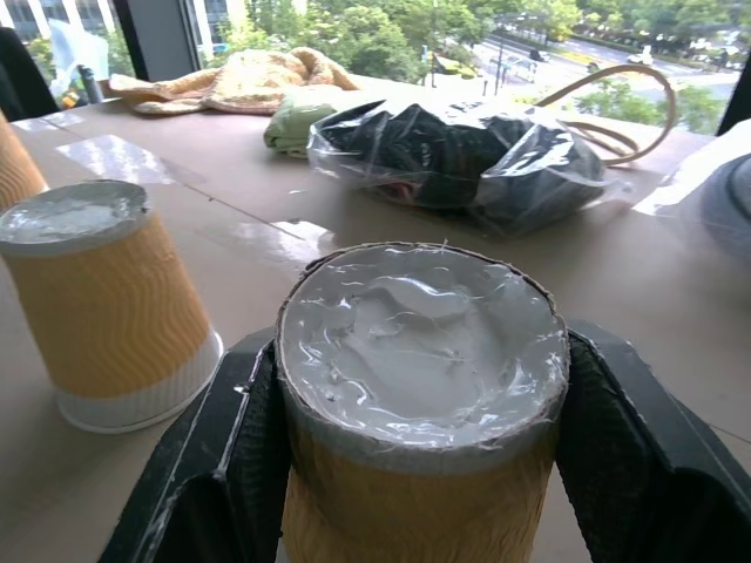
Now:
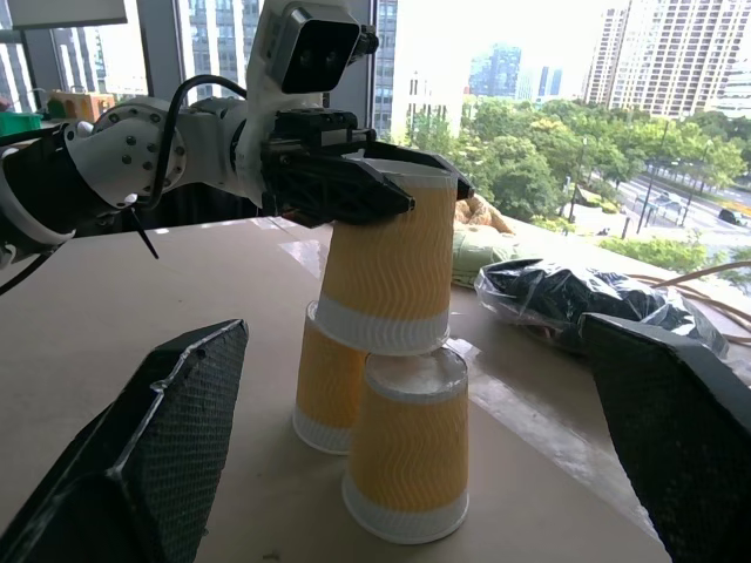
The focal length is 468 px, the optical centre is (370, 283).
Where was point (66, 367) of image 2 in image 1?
out of view
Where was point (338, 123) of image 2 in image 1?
out of view
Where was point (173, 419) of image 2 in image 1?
on the gripper
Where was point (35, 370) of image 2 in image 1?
out of view
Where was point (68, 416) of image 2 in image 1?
out of view
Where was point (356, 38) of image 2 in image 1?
out of view
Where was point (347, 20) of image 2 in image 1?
out of view
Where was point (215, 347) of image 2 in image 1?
on the gripper
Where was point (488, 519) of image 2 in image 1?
hidden
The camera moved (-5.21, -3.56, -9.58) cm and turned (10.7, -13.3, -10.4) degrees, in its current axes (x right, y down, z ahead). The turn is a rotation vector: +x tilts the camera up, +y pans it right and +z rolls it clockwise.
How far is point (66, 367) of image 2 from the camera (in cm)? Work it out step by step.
Same point in image 1: out of view, so can't triangulate
Estimated depth ≈ 36.4 cm
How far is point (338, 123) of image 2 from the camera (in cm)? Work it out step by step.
Same point in image 1: out of view, so can't triangulate
Estimated depth ≈ 26.7 cm
